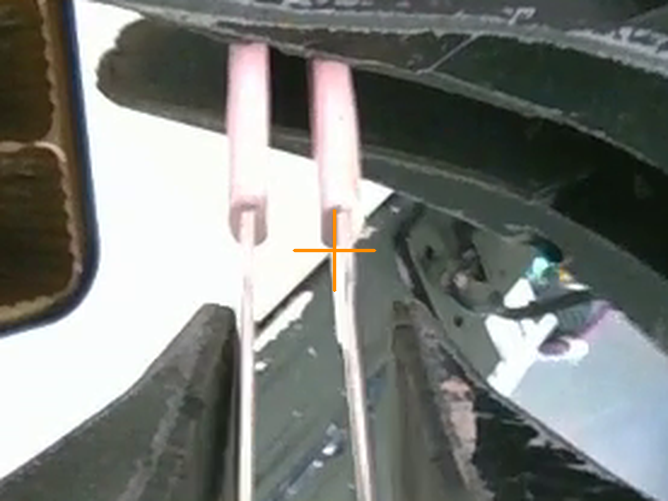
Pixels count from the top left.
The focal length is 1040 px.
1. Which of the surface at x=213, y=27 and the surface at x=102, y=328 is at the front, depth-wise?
surface at x=213, y=27
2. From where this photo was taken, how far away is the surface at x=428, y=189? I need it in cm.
16.3
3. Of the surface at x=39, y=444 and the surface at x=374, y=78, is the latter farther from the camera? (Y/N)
N
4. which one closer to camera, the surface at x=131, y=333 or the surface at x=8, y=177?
surface at x=8, y=177
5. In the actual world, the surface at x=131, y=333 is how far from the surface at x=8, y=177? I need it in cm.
8.7
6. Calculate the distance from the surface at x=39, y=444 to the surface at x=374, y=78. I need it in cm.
23.0
